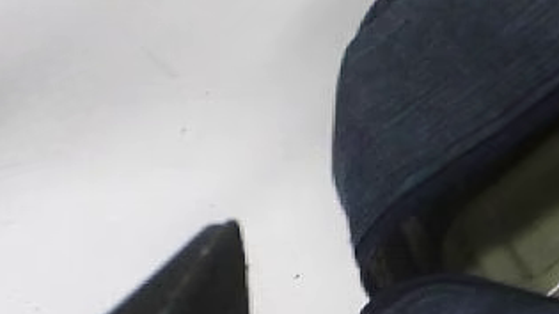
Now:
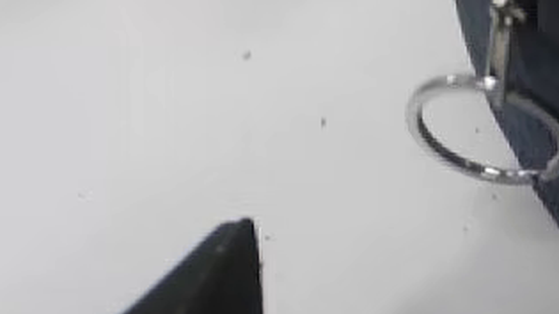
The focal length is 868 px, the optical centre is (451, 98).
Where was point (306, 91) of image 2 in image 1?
[319, 311]
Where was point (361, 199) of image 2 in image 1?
out of view
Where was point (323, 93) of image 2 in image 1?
[329, 312]
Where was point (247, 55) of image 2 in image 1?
[286, 285]
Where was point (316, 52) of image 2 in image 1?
[326, 283]
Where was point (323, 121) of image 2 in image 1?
out of view
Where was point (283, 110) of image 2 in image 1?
out of view
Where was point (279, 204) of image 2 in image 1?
out of view
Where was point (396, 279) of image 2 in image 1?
out of view
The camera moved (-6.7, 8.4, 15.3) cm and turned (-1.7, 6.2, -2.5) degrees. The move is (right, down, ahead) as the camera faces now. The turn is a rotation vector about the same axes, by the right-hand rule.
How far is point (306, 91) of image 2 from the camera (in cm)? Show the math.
In image 1: (319, 311)
Lens distortion: small
Without the rotation = (319, 311) rotated by (1.7, -6.2, 2.5) degrees = (213, 280)
Shift in y = 280 - 91 = 189 px
Pixels from centre = 280 - 98 = 182 px
Depth = (focal length * move down - pixels from centre * move ahead) / shift = (868 * 8.4 - 182 * 15.3) / 189 = (7291.2 - 2784.6) / 189 = 4506.6 / 189 = 23.8 cm
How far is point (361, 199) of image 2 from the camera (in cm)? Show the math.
In image 1: out of view, so can't triangulate
Depth ≈ 21.6 cm
